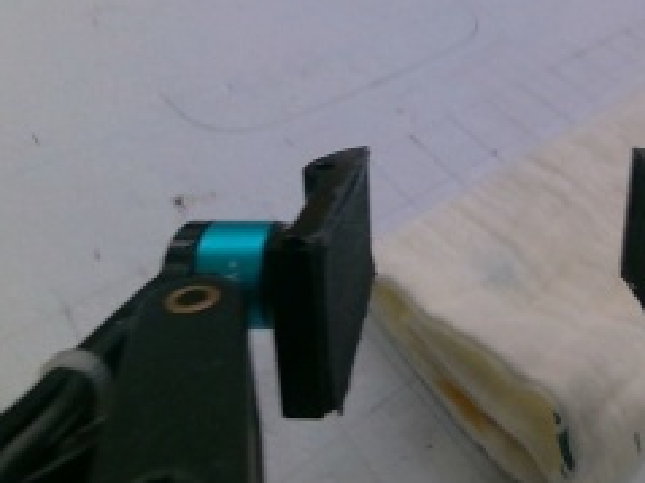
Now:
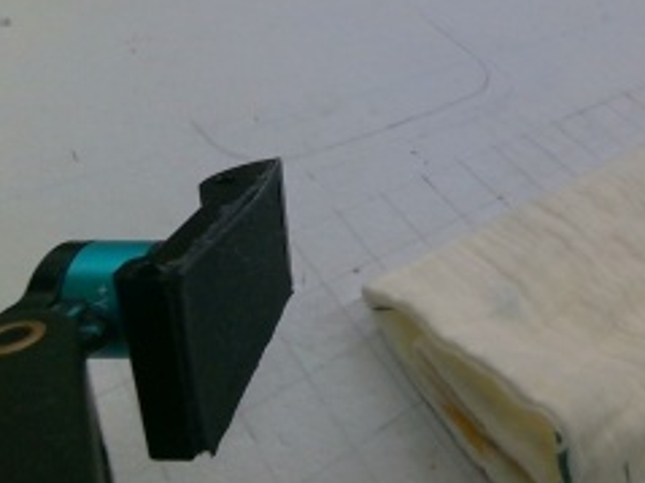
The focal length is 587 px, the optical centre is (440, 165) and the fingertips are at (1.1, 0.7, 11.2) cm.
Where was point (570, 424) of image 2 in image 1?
[569, 403]
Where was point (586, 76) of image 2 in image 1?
[583, 15]
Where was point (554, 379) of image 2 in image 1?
[552, 351]
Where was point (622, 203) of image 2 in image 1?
[623, 151]
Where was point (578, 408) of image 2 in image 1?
[578, 384]
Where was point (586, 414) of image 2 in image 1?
[587, 389]
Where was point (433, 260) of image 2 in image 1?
[419, 227]
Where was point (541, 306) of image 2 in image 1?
[538, 269]
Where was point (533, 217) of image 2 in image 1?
[527, 172]
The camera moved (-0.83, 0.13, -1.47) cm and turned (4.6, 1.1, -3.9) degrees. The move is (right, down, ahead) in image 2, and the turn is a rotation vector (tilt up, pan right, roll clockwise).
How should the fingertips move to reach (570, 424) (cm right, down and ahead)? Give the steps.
Same point in image 1: (569, 403)
Lens distortion: small
Corrected for the turn = (569, 403) rotated by (-4.6, -1.1, 3.9) degrees = (543, 467)
Disparity in y = 467 - 424 = 43 px
Pixels from centre = 467 - 165 = 302 px
Depth = (focal length · move down - pixels from centre · move ahead) / disparity = (587 · 0.13 - 302 · (-1.47)) / 43 = (76.31 - (-443.94)) / 43 = 520.25 / 43 = 12.1 cm
Right of the camera = (x - centre x) · depth / focal length = (570 - 440) · 12.1 / 587 = 2.7 cm
Down from the camera = (y - centre y) · depth / focal length = (424 - 165) · 12.1 / 587 = 5.3 cm
Offset = (right, down, depth) - fingertips = (2.7, 5.3, 12.1) - (1.1, 0.7, 11.2) = (1.6, 4.6, 0.9) cm
Would the fingertips close on that exact spot? no
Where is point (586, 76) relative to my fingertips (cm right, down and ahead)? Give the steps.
Same point in image 1: (583, 15)
Lens distortion: small
Corrected for the turn = (583, 15) rotated by (-4.6, -1.1, 3.9) degrees = (577, 74)
Disparity in x = 577 - 586 = -9 px, too small to triangulate
Depth ≈ 32.1 cm
Right of the camera = (x - centre x) · depth / focal length = (586 - 440) · 32.1 / 587 = 8.0 cm
Down from the camera = (y - centre y) · depth / focal length = (76 - 165) · 32.1 / 587 = -4.9 cm
Offset = (right, down, depth) - fingertips = (8.0, -4.9, 32.1) - (1.1, 0.7, 11.2) = (6.9, -5.6, 20.9) cm
Would the fingertips close on that exact spot? no
